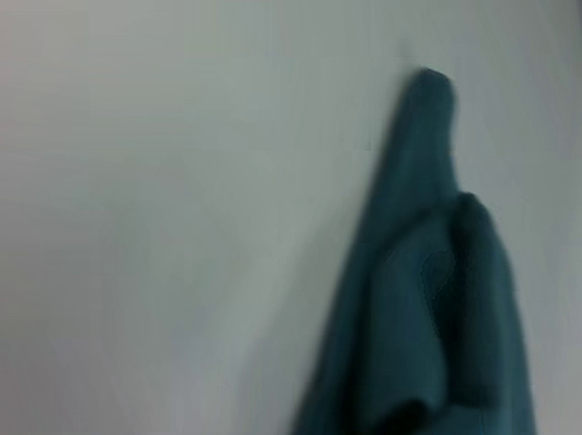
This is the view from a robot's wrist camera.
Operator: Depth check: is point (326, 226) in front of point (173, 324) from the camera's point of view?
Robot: no
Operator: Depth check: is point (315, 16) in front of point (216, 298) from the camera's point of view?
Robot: no
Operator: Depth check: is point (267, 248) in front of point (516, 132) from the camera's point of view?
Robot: yes
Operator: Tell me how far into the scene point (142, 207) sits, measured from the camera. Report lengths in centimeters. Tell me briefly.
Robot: The depth is 17.5 cm.
